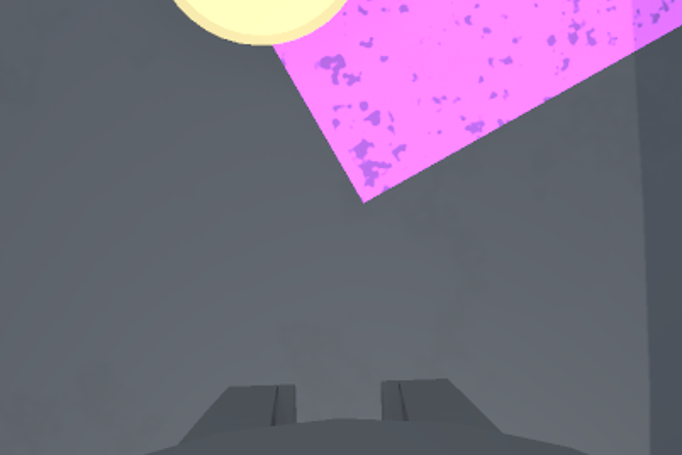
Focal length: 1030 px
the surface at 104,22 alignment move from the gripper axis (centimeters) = left 10.0 and up 2.4
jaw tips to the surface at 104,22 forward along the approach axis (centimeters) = 33.2
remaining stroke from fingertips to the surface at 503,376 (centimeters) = 33.9
